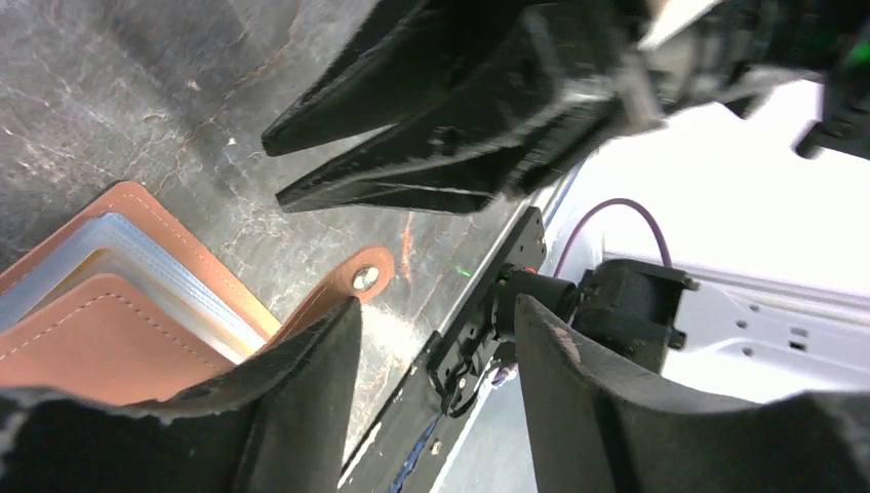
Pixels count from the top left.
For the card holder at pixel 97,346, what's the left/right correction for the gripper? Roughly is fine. 11 cm left
